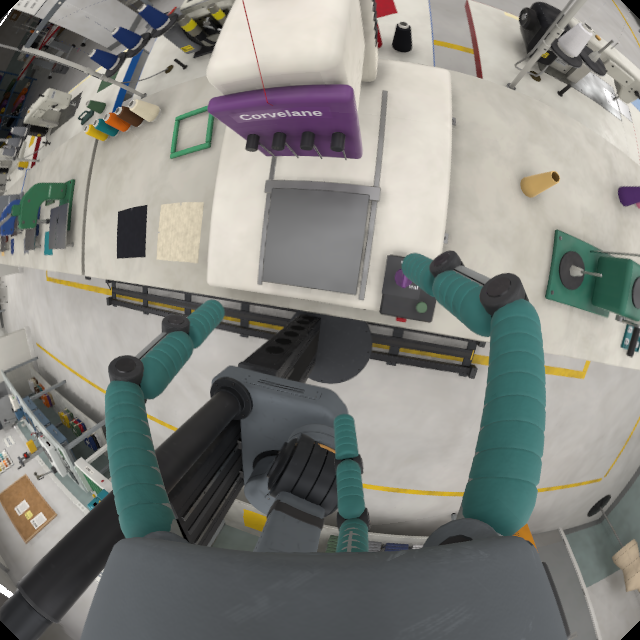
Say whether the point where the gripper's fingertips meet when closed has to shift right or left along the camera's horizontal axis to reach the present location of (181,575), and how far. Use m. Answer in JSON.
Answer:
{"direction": "left", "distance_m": 0.017}

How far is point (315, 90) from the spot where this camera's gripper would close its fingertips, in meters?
0.244

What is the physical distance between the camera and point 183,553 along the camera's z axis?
1.9 cm

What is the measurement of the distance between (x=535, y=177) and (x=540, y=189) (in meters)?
0.029

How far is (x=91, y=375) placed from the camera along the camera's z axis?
2256 millimetres

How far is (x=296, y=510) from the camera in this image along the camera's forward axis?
10.17 inches

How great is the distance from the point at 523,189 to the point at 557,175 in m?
0.113

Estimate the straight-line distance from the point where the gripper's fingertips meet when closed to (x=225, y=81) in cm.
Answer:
28.2

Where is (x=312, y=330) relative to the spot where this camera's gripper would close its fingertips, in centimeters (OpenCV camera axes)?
(-3.3, 3.0, 92.0)

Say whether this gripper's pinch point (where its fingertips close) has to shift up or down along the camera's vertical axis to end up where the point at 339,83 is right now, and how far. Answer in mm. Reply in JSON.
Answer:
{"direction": "up", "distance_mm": 256}

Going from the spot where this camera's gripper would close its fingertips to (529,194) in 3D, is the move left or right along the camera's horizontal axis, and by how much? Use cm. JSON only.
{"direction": "right", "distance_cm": 49.2}

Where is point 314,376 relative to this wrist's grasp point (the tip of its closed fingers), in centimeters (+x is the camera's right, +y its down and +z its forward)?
(-3.0, 27.8, 117.4)

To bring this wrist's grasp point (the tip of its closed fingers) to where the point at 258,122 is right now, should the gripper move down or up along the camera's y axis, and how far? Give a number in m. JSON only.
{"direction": "up", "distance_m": 0.256}

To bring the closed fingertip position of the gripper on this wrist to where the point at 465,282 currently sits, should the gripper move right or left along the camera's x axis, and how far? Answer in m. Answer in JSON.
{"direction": "right", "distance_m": 0.050}

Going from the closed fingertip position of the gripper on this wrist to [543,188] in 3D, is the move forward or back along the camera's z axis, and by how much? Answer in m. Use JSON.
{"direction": "forward", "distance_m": 0.214}

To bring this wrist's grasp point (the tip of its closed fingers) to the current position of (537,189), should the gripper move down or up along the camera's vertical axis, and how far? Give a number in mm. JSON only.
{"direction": "up", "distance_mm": 305}

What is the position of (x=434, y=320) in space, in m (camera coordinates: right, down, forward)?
(0.265, 0.001, 0.575)

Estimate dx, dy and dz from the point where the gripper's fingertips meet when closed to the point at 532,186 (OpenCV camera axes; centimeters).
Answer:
(47.8, -31.4, 24.0)

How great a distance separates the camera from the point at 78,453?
2.139 meters

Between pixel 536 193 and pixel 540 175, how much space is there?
0.056 metres
